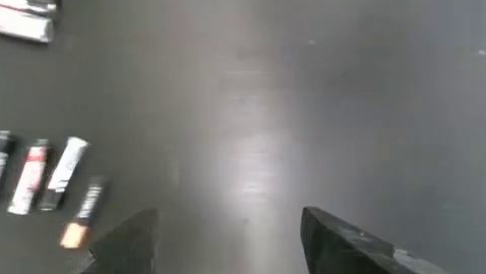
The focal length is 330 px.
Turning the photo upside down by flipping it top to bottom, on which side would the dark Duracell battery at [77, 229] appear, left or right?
left
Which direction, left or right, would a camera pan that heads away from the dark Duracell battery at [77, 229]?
right
